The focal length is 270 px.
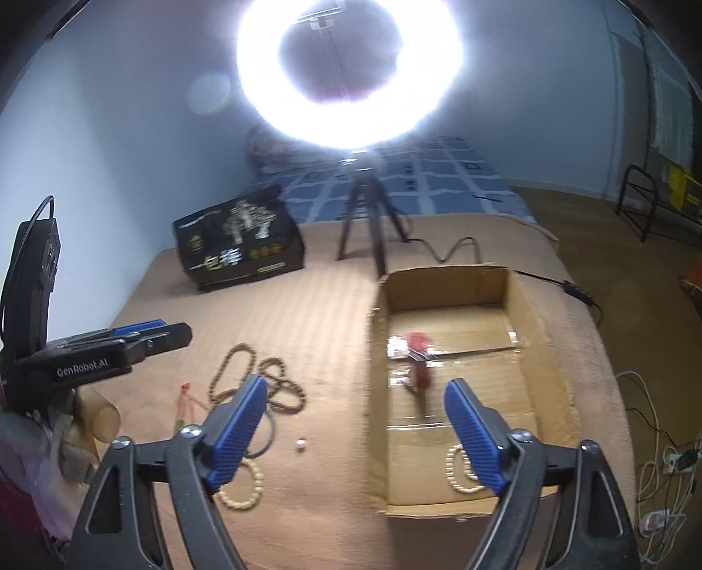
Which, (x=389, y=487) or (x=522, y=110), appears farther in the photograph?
(x=522, y=110)

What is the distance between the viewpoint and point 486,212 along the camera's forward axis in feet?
1.760

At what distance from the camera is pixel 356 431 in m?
0.253

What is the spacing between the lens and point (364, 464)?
22.7cm

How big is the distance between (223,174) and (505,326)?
1.082 m

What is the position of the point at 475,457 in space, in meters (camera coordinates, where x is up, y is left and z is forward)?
(-0.052, -0.042, 0.075)

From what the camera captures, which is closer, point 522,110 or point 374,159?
point 374,159

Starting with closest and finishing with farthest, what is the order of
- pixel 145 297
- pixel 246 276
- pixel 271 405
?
pixel 271 405 → pixel 246 276 → pixel 145 297

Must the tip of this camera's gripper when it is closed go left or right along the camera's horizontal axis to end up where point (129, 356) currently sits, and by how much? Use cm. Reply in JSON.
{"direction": "left", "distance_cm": 12.8}

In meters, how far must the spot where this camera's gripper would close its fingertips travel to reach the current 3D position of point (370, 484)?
0.103

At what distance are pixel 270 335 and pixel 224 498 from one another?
0.757ft

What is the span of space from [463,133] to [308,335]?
5.022ft

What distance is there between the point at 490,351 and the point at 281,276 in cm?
36.0

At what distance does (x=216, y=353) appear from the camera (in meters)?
0.363

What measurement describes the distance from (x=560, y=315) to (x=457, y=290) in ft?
0.543

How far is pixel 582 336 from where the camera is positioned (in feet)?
0.880

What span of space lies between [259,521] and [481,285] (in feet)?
1.218

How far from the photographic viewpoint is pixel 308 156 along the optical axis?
1.014 metres

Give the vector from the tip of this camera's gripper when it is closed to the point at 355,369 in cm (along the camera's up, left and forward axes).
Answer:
(-3.9, -0.1, 17.8)

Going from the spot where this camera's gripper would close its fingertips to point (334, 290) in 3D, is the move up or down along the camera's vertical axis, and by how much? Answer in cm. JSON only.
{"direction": "up", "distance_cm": 5.9}

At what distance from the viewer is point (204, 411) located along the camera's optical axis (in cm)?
29.2

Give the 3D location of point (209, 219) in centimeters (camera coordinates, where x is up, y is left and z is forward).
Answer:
(15.3, 25.7, 41.5)

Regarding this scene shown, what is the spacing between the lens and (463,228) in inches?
19.02

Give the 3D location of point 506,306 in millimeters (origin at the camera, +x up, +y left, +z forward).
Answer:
(-2, -197, 309)

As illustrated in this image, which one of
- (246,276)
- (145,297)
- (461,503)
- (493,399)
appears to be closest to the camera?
(461,503)

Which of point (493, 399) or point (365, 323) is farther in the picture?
point (365, 323)

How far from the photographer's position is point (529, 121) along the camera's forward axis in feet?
3.463
